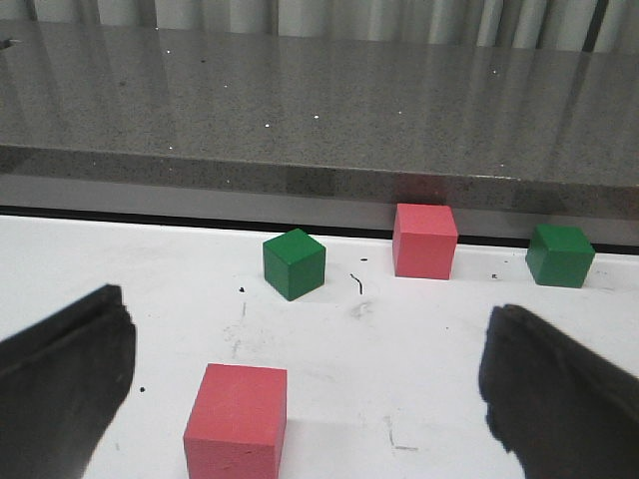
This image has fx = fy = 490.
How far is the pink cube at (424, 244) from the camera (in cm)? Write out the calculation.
Real span ≈ 8.1 cm
Endpoints: (422, 277), (427, 205)
Span in pixels = √((427 - 422)² + (277 - 205)²) = 72 px
Distance = focal length · real span / span in pixels = 490 · 8.1 / 72 = 55.1 cm
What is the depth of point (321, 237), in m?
0.600
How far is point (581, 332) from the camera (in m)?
0.478
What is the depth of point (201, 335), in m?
0.458
